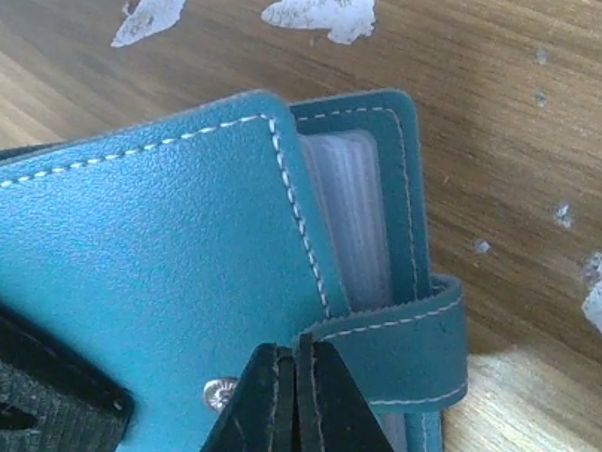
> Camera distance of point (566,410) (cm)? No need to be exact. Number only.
12
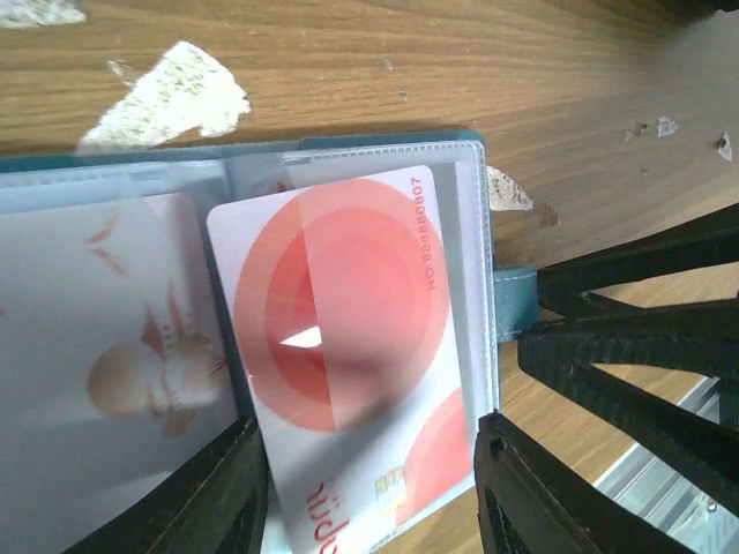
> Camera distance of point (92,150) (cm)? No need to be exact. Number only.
8
